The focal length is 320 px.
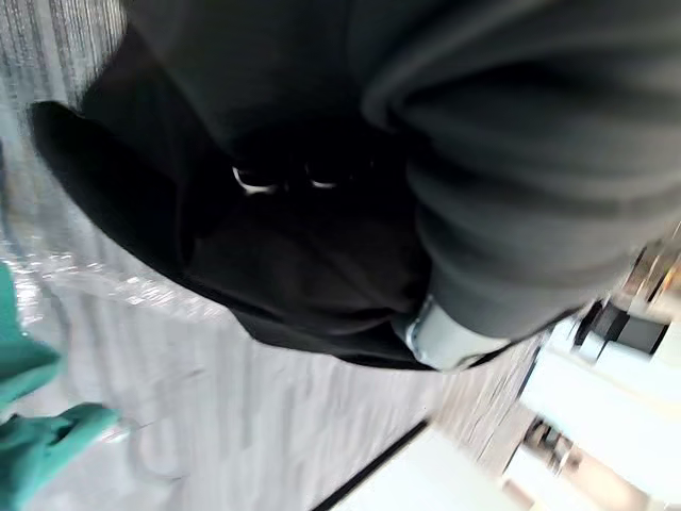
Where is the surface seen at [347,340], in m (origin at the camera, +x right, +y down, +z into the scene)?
(-0.001, 0.030, 0.128)

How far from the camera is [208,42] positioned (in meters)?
0.080

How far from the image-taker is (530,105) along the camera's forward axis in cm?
5.3

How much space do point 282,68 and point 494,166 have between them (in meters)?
0.057

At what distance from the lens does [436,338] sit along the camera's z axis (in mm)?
105

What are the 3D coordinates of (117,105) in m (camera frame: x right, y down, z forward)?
(-0.102, -0.070, 0.142)

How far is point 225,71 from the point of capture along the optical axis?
0.084 metres

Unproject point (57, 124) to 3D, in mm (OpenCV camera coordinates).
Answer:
(-133, -64, 146)

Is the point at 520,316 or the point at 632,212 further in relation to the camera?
the point at 520,316

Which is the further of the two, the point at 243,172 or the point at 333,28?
the point at 243,172

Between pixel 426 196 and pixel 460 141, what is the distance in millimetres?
16

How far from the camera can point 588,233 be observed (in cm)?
6.8

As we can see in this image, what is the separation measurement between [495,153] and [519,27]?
20 mm

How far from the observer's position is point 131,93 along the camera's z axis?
5.32 inches

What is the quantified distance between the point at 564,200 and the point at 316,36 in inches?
2.51

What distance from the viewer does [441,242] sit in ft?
0.270

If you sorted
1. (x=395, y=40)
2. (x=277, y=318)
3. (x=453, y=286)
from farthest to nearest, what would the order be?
1. (x=277, y=318)
2. (x=453, y=286)
3. (x=395, y=40)

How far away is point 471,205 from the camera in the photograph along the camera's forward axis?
0.069 m

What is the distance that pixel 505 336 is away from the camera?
0.099 meters

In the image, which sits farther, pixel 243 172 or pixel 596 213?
pixel 243 172

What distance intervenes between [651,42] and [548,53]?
0.042 feet

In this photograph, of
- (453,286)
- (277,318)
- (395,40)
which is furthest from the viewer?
(277,318)

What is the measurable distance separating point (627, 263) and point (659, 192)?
2.3 cm
